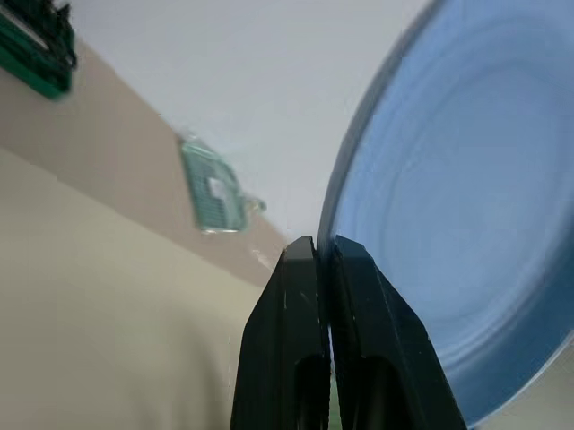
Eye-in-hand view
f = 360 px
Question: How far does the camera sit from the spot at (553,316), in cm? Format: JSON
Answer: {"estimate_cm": 17.8}

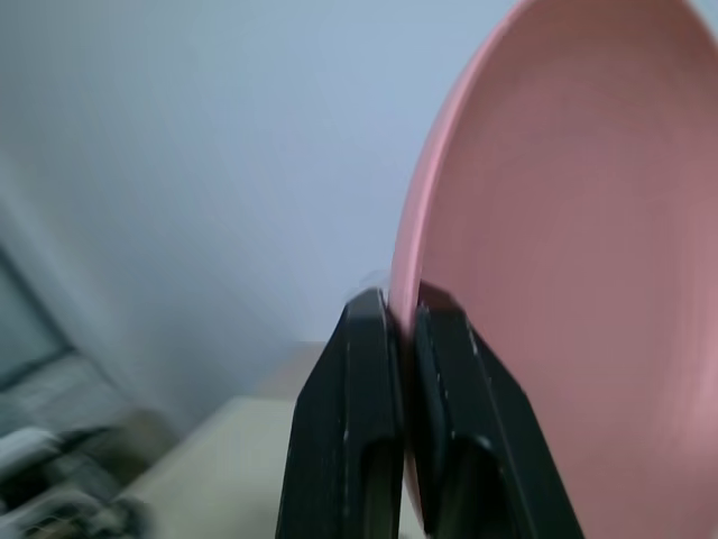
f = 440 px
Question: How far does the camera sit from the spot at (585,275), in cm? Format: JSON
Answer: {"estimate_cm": 14.7}

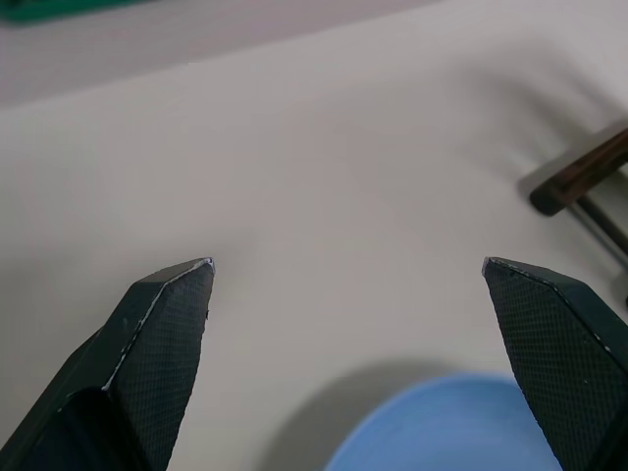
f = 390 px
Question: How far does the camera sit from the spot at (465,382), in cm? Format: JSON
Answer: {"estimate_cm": 18.1}

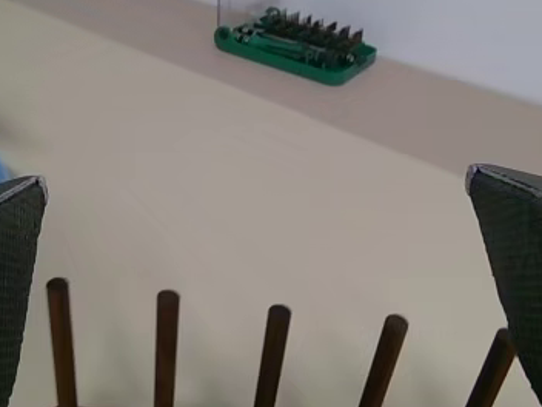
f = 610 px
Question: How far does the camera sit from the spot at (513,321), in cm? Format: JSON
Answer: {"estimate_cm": 9.5}

